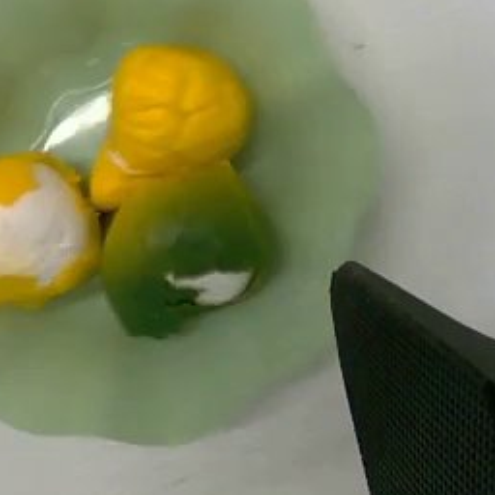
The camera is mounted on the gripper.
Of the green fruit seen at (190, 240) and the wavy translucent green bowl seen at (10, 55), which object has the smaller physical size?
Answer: the green fruit
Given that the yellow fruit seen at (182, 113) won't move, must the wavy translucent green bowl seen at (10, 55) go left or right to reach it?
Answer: right
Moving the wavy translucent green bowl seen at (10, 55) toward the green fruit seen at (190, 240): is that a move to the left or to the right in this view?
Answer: right
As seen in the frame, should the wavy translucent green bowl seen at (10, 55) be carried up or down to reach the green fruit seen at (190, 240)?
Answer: down
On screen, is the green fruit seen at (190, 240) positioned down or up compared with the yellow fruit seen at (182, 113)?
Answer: down
